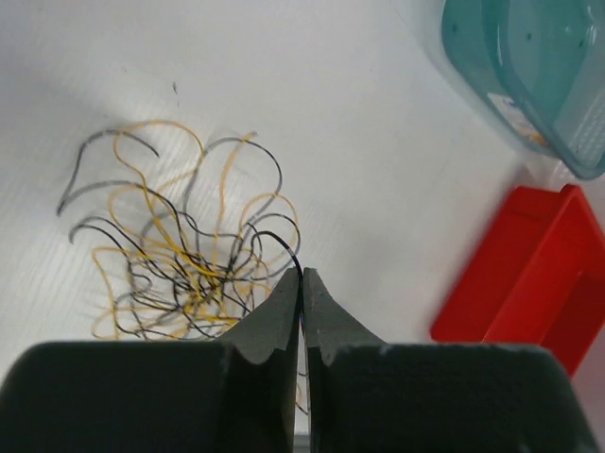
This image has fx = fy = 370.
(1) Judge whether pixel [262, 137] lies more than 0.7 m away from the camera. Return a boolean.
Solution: false
